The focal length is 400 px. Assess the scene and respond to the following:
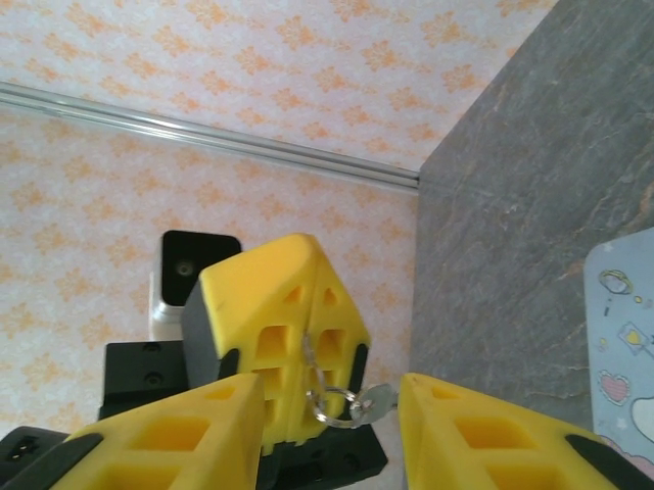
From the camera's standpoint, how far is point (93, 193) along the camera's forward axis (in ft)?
2.424

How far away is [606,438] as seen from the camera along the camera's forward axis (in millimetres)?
204

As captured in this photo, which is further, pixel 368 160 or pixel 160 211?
pixel 368 160

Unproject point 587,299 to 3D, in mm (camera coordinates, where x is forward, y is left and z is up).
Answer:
(232, -150, -34)

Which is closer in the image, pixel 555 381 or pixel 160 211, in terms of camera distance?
pixel 555 381

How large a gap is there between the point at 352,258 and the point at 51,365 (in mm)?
545

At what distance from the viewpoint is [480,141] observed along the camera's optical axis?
56.6cm

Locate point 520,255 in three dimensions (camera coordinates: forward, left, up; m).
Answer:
(0.426, -0.203, -0.015)

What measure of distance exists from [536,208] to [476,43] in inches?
10.21

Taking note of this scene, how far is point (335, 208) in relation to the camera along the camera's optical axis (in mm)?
821

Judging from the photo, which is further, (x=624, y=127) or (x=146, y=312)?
(x=146, y=312)

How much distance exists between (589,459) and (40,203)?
2.867 feet

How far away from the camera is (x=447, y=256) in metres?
0.603

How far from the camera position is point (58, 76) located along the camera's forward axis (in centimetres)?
70.7

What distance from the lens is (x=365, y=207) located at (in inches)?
32.85

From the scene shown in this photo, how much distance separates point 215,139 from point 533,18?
576mm

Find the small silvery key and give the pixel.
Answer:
[373,398]

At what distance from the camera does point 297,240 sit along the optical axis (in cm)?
11.8
